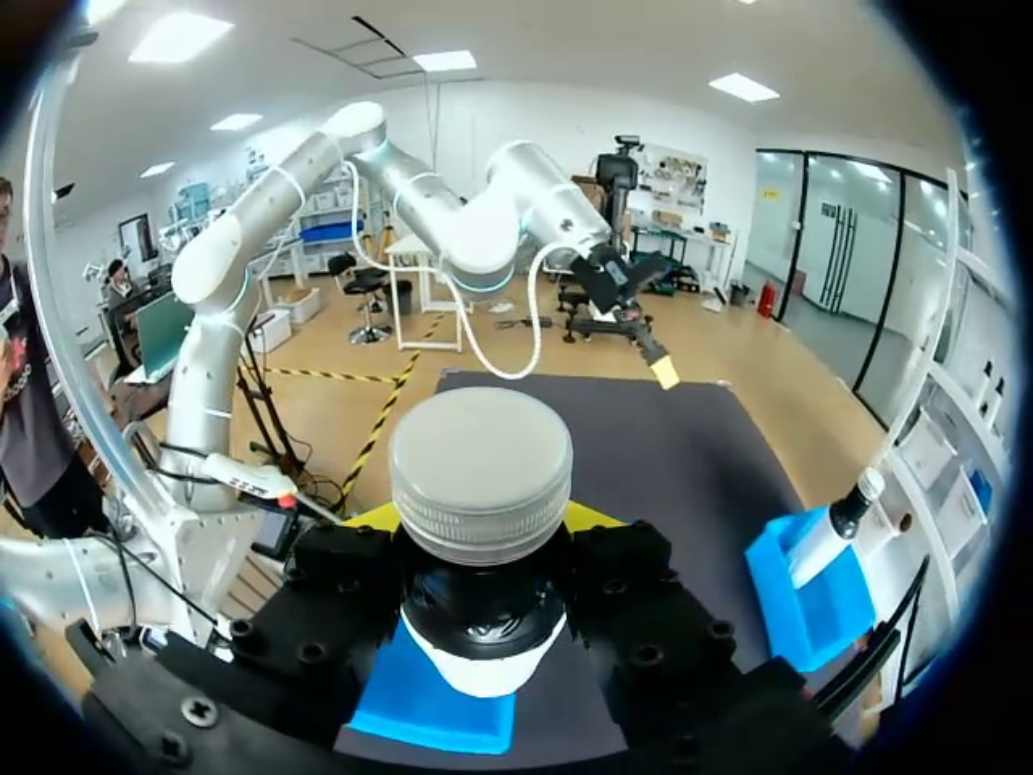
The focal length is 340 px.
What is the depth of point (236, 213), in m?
0.359
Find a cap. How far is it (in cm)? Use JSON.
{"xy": [481, 469], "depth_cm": 7.5}
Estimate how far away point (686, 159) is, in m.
3.203
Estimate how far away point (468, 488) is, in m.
0.071
